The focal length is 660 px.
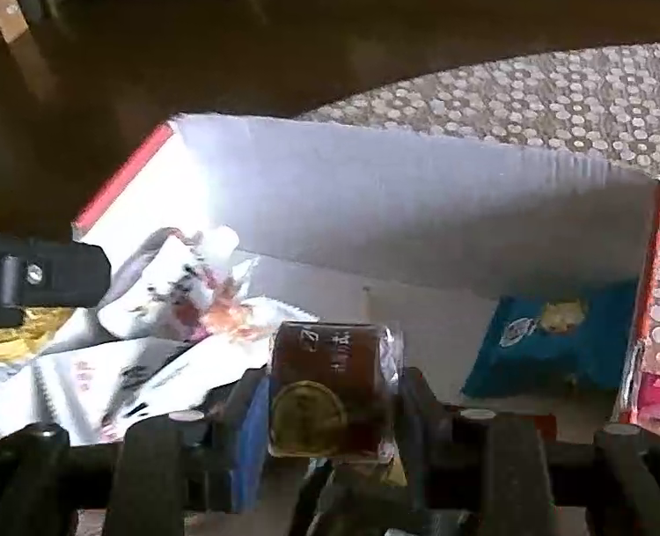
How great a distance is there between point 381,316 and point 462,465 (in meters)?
0.287

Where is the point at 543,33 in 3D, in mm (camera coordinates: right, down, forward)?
(512, -557, 1449)

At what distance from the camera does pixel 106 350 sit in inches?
12.29

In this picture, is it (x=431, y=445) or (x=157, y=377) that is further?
(x=157, y=377)

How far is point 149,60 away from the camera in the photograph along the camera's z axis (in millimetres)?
1764

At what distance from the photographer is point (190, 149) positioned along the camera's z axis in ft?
1.275

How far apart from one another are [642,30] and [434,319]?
4.492 ft

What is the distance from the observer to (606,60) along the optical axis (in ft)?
1.689

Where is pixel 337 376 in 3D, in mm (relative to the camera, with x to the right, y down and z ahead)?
(1, 22, 133)

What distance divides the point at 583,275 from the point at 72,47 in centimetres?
202.7

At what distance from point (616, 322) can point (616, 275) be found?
0.115 ft

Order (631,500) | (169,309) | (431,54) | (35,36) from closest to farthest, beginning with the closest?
(631,500)
(169,309)
(431,54)
(35,36)

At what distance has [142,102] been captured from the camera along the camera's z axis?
161.2cm

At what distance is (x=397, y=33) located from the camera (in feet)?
5.152

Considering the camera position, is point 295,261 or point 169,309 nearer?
point 169,309

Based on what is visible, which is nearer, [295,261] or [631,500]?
[631,500]

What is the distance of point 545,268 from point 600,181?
0.215ft

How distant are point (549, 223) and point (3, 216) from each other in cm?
142.6

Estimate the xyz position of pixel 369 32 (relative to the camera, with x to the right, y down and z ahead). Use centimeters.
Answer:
(10.0, -60.0, 160.5)

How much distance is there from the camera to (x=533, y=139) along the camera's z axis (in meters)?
0.463

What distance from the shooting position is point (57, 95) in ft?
5.762

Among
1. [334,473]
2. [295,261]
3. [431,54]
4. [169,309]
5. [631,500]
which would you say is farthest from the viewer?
[431,54]

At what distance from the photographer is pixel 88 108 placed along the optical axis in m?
1.662
